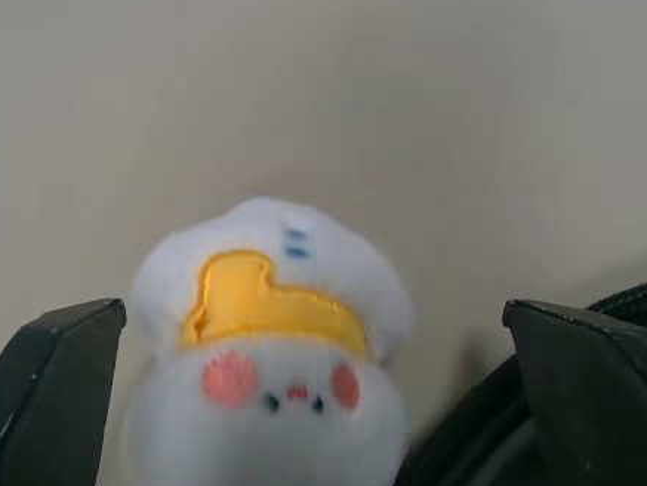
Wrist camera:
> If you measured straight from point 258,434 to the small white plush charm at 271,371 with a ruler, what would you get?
0.011 metres.
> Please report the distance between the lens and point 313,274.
0.114 metres.
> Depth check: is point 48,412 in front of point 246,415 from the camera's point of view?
Yes.
